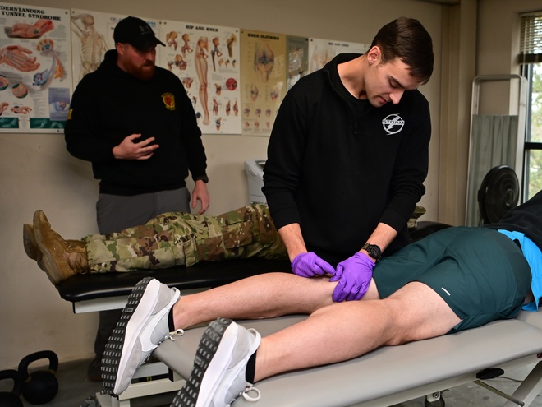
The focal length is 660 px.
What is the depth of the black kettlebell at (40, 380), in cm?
265.2
